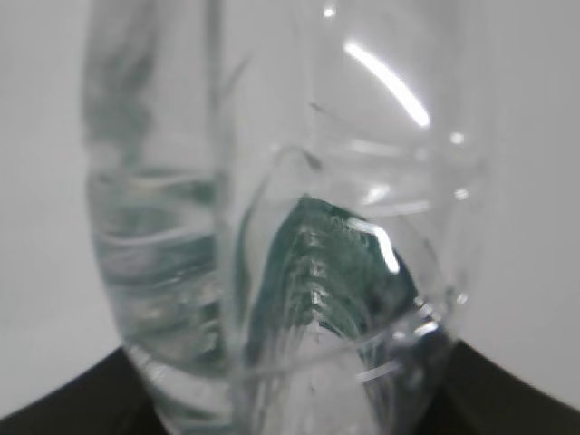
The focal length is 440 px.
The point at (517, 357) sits 33.6 centimetres from the camera.
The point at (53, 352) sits 28.7 centimetres from the camera.
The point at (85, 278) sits 32.1 centimetres from the camera.
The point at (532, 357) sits 33.4 centimetres from the camera.
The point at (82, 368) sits 32.2 centimetres from the camera.
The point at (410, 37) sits 35.1 centimetres from the camera.
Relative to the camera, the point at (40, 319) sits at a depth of 27.3 centimetres.
